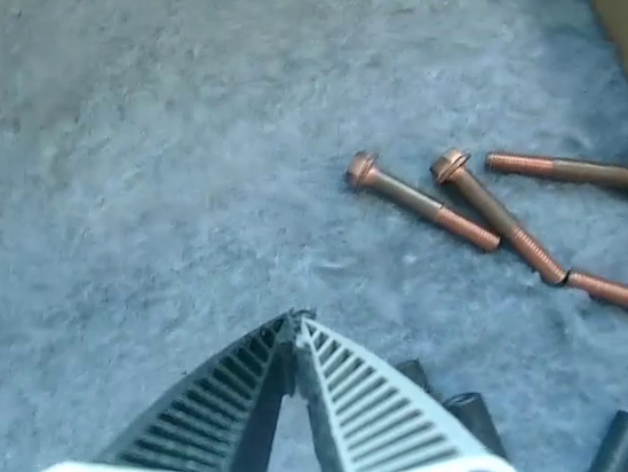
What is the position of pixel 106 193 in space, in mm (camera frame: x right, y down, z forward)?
(-104, -22, 261)

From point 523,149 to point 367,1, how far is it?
0.108 meters

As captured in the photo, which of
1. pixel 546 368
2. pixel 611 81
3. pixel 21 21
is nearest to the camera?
pixel 546 368

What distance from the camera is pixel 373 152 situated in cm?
23.8

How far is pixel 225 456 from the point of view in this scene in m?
0.079

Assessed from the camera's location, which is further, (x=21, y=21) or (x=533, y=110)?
(x=21, y=21)

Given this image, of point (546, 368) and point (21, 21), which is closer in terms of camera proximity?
point (546, 368)

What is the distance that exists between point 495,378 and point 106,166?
0.212 m

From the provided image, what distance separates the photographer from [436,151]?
0.245 m

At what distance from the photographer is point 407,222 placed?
239 mm

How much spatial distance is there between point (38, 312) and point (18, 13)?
168 millimetres

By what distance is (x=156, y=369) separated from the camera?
0.786ft

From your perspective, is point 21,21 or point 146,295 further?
point 21,21

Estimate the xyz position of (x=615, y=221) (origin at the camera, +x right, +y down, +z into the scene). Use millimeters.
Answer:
(133, -6, 228)

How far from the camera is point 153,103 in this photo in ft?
0.878

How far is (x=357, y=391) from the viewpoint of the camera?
0.093 metres

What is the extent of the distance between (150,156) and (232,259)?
0.069 meters

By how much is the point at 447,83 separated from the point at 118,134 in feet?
0.548

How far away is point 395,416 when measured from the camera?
85mm

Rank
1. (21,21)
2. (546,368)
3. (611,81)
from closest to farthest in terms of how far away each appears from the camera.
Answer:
(546,368) < (611,81) < (21,21)

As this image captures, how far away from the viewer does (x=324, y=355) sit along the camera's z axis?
105mm

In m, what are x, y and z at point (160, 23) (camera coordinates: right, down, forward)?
(-0.081, -0.112, 0.277)

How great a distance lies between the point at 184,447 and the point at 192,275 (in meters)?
0.171
